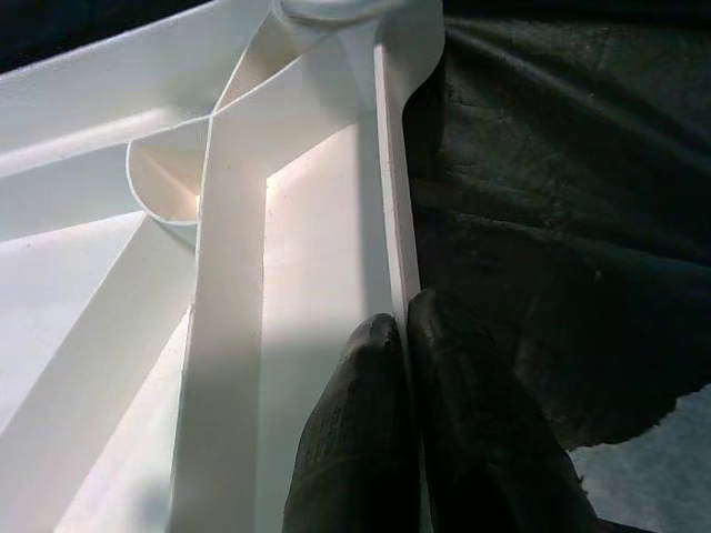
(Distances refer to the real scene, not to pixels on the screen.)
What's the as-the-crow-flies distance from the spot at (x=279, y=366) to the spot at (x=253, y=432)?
19 mm
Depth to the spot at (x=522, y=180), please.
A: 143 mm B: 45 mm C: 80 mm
A
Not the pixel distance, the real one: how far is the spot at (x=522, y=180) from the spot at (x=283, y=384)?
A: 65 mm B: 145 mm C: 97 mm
C
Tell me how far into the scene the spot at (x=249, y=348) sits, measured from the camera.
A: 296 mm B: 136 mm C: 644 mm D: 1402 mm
B
